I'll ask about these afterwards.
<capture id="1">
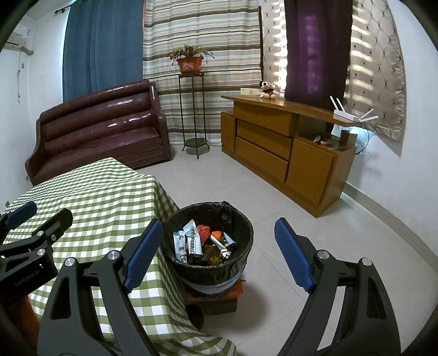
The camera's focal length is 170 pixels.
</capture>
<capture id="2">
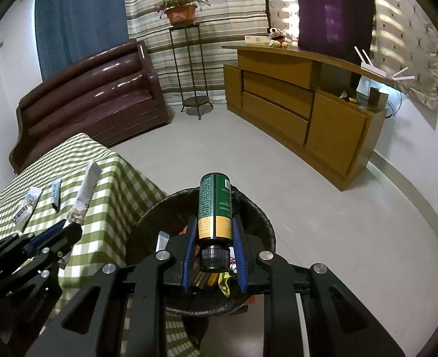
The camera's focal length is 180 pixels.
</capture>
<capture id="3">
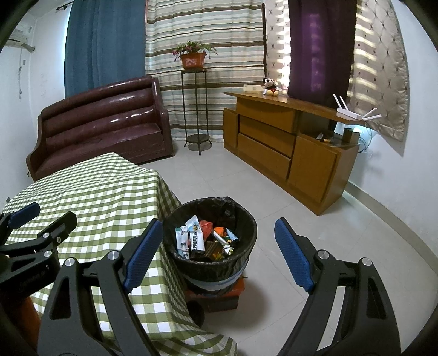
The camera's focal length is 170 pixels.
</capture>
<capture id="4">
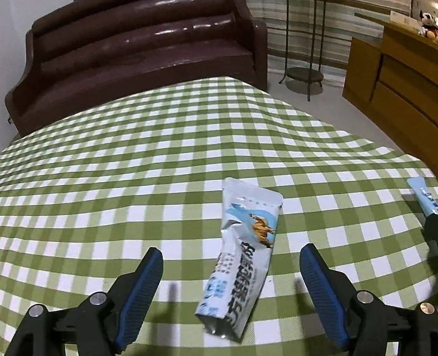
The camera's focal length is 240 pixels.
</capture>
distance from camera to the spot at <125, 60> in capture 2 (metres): 1.47
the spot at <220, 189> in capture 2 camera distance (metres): 0.12
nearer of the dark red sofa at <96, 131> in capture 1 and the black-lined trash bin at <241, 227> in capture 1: black-lined trash bin
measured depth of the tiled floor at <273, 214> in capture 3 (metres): 1.08
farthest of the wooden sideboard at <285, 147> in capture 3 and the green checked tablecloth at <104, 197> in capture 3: wooden sideboard
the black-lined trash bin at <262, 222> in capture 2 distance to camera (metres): 0.26
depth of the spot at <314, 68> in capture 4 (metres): 1.60
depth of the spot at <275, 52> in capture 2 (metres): 0.76
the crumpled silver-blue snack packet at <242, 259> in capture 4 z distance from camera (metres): 0.12
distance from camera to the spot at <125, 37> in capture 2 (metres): 1.38
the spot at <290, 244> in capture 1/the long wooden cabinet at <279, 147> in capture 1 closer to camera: spot at <290, 244> in capture 1
